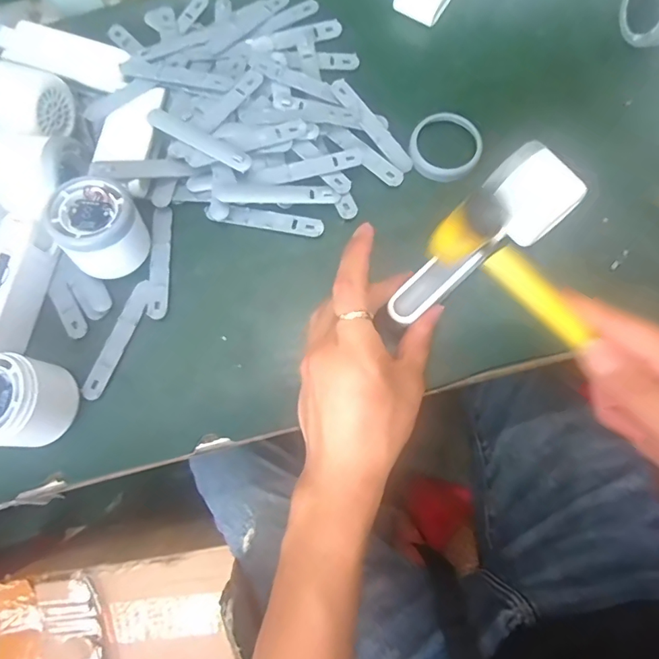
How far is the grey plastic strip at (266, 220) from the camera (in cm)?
37.5
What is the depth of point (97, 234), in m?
0.326
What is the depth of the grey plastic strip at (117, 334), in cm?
35.7
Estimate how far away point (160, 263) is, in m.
0.369
